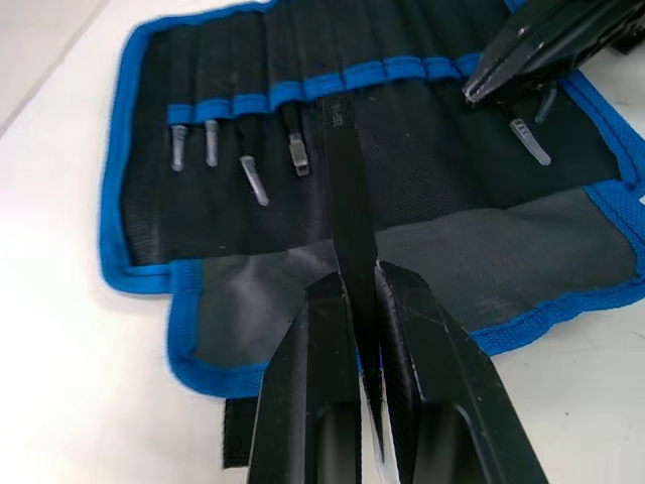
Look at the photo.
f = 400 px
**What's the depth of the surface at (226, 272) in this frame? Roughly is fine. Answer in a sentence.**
The camera is 15 centimeters from the surface at (226, 272).

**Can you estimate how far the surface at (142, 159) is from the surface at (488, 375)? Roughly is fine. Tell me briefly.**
Around 17 centimeters.

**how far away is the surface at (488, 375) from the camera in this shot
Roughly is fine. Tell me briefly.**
Close to 6 centimeters.

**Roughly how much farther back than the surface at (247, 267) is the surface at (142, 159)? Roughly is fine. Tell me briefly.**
3 centimeters more distance.

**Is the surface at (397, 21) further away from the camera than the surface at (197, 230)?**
yes

